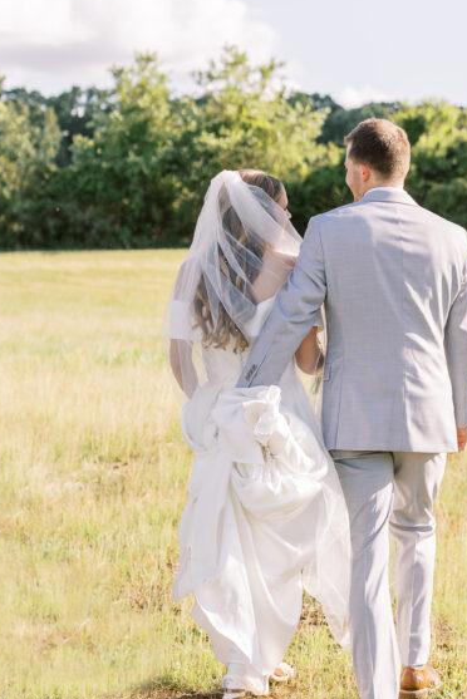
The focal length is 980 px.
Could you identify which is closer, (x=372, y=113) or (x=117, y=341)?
(x=117, y=341)

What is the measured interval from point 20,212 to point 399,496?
4416cm

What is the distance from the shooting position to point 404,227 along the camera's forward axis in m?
4.08

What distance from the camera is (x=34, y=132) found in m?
60.6

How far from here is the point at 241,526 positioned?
14.2ft

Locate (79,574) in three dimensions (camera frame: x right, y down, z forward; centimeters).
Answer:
(-92, 135, 625)

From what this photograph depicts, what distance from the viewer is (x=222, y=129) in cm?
4715

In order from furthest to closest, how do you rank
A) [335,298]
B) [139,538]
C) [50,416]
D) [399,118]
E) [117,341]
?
[399,118] → [117,341] → [50,416] → [139,538] → [335,298]

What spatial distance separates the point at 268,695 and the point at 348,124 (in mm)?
68996

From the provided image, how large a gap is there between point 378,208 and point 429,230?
9.4 inches

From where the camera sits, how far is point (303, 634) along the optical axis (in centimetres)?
549

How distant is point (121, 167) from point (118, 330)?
3064 centimetres

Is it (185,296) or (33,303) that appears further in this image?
(33,303)

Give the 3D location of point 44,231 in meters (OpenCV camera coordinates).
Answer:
(-8.96, -5.65, 47.28)

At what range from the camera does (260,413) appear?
414 centimetres

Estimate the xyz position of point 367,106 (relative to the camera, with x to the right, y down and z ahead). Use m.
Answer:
(9.79, -17.87, 70.56)

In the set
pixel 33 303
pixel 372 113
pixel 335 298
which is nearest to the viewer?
pixel 335 298

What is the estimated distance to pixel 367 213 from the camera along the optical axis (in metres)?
4.07

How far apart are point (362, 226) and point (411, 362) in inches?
24.2

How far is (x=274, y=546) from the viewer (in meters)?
4.35

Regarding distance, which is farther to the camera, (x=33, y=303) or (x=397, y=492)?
(x=33, y=303)

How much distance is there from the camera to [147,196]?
47.7m

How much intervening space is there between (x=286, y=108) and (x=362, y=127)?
45.5 m
